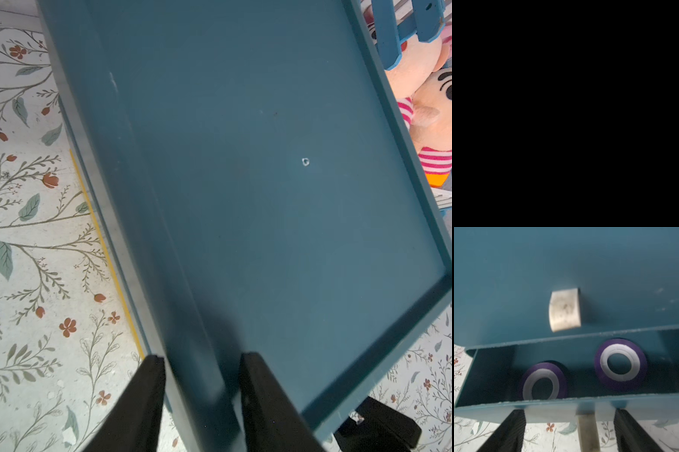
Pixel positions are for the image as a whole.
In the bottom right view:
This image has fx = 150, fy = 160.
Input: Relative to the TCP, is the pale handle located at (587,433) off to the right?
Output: yes
